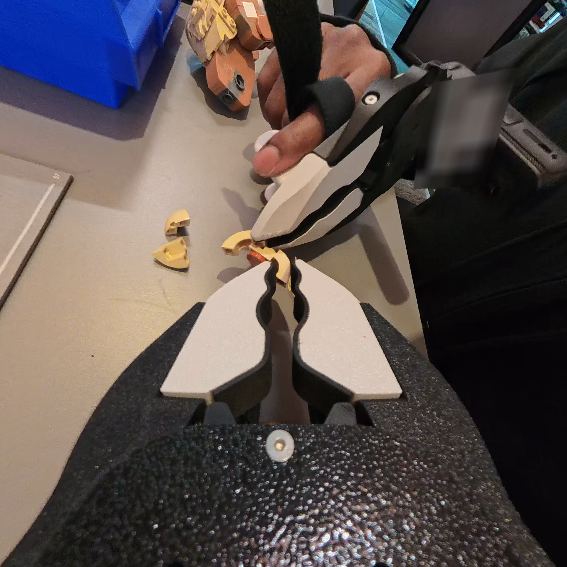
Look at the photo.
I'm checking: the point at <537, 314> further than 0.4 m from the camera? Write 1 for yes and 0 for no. 0
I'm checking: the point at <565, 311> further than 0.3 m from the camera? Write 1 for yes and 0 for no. 0
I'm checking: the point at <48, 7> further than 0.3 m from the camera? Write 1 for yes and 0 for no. 0
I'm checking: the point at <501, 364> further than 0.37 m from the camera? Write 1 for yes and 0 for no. 0
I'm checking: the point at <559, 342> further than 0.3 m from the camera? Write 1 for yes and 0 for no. 0
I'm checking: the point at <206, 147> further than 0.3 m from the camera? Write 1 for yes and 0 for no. 0
